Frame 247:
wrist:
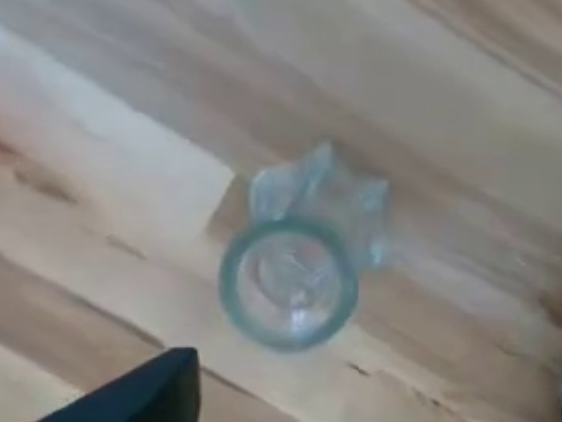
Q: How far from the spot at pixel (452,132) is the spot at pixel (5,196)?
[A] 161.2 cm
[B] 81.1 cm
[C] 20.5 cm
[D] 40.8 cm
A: [C]
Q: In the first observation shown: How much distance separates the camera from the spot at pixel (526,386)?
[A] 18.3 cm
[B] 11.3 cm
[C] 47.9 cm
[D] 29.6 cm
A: [D]
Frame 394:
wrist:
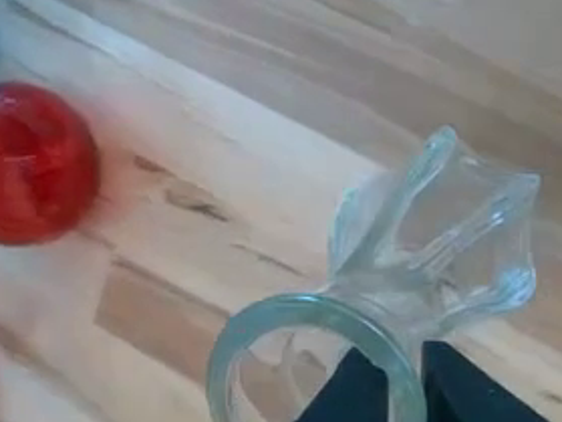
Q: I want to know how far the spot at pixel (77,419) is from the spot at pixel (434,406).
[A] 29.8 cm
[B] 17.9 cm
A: [A]
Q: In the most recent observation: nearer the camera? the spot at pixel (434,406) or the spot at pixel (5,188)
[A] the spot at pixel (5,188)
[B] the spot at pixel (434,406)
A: [B]
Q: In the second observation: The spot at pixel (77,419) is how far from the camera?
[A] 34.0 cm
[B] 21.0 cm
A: [A]
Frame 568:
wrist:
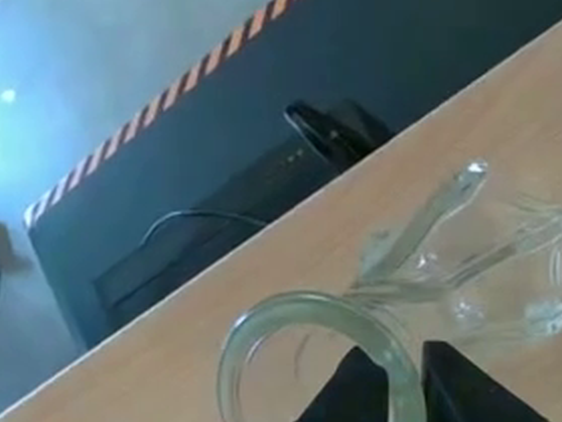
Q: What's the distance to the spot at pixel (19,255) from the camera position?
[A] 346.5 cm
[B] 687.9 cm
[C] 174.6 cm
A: [C]
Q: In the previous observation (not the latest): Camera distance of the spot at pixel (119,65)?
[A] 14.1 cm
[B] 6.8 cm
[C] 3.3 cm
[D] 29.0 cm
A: [D]
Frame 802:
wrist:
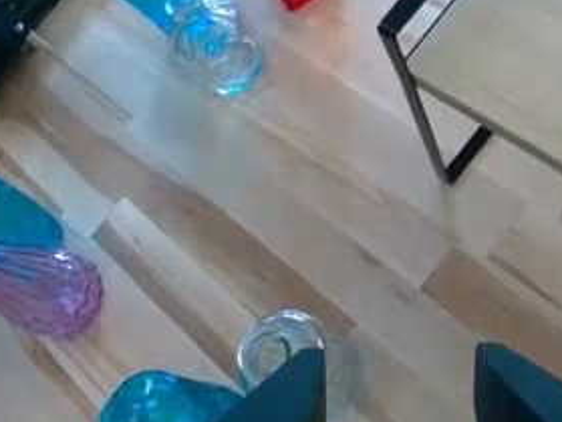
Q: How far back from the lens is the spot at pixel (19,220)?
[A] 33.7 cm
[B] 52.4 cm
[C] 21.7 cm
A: [B]
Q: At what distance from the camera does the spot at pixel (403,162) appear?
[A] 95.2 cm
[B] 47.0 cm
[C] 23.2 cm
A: [B]
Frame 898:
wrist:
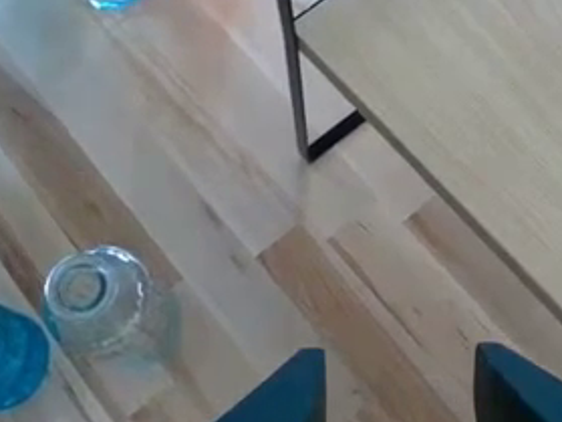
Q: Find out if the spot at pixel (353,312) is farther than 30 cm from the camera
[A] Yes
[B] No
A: [A]
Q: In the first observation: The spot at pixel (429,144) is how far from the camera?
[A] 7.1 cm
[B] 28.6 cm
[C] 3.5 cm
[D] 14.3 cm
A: [B]
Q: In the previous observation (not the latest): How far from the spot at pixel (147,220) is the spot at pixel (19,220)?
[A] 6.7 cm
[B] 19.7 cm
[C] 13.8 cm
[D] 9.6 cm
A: [D]
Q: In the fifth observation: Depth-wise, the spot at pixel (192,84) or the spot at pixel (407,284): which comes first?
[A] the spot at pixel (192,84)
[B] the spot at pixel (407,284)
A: [B]
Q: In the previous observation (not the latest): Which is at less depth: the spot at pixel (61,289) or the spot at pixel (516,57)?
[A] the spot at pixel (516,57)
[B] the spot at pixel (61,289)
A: [A]
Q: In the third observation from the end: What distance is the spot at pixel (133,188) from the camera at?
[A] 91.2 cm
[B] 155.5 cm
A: [B]
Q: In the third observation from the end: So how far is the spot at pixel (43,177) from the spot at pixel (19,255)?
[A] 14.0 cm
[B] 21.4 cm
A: [B]
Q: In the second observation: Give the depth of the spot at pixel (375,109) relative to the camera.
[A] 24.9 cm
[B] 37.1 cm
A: [A]
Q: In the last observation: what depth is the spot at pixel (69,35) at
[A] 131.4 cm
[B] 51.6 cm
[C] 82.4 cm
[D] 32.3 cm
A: [B]
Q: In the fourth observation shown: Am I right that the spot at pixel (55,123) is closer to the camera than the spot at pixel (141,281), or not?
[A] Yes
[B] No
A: [B]
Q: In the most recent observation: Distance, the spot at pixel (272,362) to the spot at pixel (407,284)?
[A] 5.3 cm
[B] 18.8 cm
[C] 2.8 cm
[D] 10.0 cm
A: [D]
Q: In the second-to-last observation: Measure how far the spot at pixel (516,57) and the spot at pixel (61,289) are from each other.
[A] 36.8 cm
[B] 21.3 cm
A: [A]
